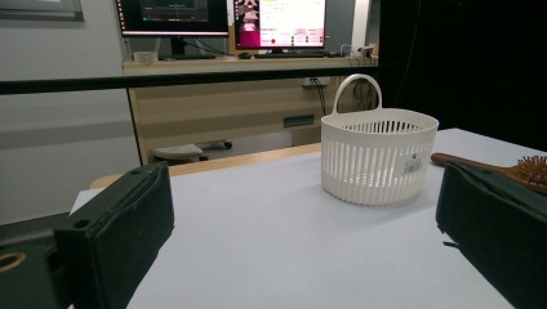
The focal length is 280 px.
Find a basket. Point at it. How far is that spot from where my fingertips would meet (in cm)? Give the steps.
Where the fingertips would meet: pixel (297, 173), depth ≈ 11.4 cm
Basket: pixel (377, 140), depth ≈ 32.5 cm
Ahead = object depth - fingertip depth = 32.5 - 11.4 = 21.1 cm
Right of the fingertips ≈ 11.0 cm
Down from the fingertips ≈ -2.4 cm
Distance = √(ahead² + right² + down²) = √(21.1² + 11.0² + (-2.4)²) = 23.9 cm
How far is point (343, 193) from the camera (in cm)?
36.9
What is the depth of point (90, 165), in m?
1.280
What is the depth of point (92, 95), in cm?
120.7
